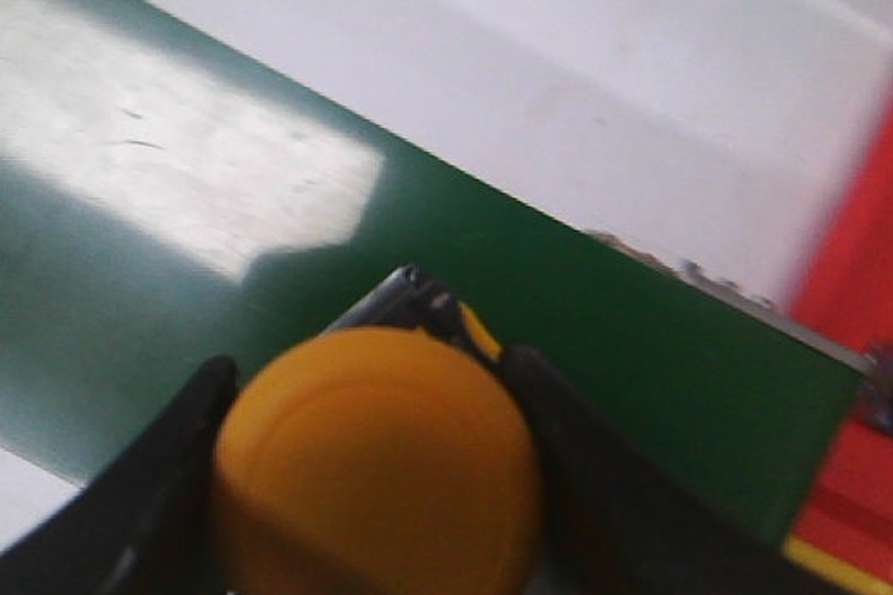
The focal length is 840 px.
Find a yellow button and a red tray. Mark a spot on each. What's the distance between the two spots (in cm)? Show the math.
Yellow button: at (375, 476), depth ≈ 8.3 cm
Red tray: at (868, 311), depth ≈ 35.6 cm
Difference across the image ≈ 21.2 cm
Depth difference = 35.6 − 8.3 = 27.3 cm
Straight-line distance = √(difference across the image² + depth difference²) = √(21.2² + 27.3²) = 34.6 cm
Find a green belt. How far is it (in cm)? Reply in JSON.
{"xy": [166, 246], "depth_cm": 27.2}
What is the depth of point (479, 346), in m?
0.113
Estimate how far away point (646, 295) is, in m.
0.281
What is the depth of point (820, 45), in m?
0.369
